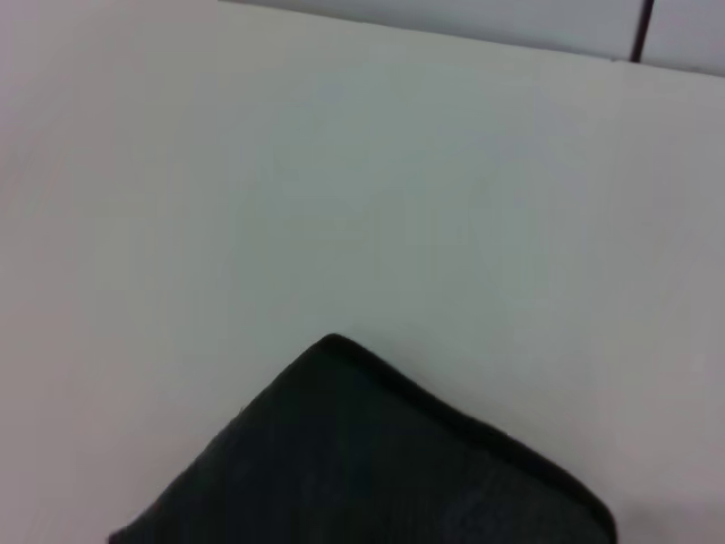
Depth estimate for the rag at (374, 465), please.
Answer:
250 mm
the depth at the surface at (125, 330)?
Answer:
313 mm
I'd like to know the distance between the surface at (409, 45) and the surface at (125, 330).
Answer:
227 mm
